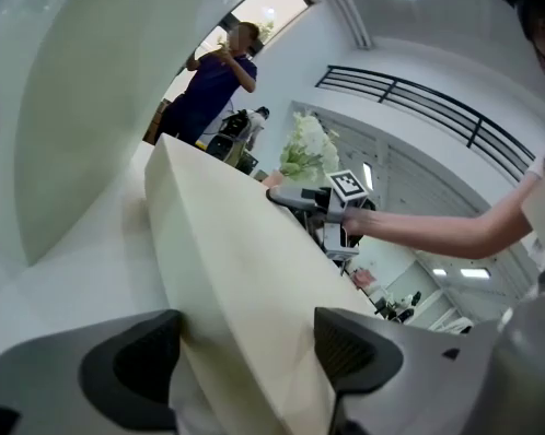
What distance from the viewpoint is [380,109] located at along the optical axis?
2120 millimetres

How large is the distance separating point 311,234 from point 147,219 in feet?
0.851

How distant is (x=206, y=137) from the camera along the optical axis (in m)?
2.592

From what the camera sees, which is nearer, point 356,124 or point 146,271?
point 146,271

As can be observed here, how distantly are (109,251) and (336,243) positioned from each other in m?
0.301

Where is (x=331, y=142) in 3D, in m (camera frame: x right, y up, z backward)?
(0.140, 0.176, -0.371)

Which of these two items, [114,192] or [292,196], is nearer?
[114,192]

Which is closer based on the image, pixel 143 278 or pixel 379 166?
pixel 143 278

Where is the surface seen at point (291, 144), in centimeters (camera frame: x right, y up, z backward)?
(4.8, 17.4, -38.3)

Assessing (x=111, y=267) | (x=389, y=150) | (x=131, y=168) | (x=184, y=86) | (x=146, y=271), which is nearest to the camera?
(x=111, y=267)

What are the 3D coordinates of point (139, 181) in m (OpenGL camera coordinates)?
(-0.195, 0.057, -0.196)

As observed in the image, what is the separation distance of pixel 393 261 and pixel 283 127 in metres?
5.626

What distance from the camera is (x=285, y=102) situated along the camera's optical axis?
10.281 ft

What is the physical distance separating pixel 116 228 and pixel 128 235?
14mm

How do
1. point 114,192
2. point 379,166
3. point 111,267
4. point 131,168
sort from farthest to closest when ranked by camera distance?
point 379,166 > point 131,168 > point 114,192 > point 111,267

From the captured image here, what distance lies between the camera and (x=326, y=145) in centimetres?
36.5

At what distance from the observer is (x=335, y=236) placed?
279 millimetres

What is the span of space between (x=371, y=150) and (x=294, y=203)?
3787mm

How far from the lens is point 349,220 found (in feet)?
0.959

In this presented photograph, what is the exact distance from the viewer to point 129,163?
211 mm

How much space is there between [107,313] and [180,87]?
3.293 m

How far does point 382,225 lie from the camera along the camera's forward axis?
0.290 m

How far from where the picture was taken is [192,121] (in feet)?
3.699
